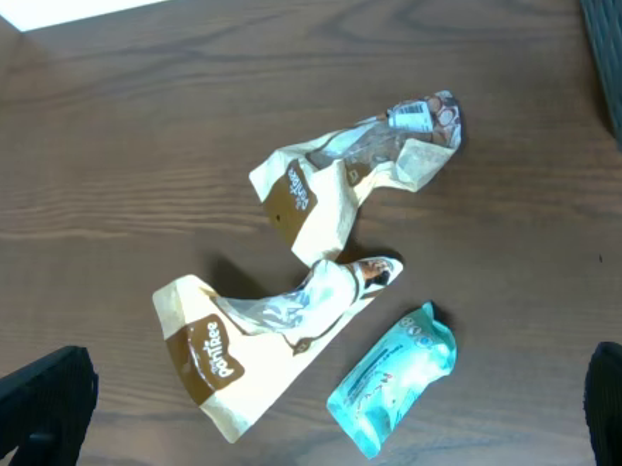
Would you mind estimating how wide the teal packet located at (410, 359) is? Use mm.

51

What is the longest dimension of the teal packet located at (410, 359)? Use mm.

112

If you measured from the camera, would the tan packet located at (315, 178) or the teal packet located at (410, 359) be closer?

teal packet

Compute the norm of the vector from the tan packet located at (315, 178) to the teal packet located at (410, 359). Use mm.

174

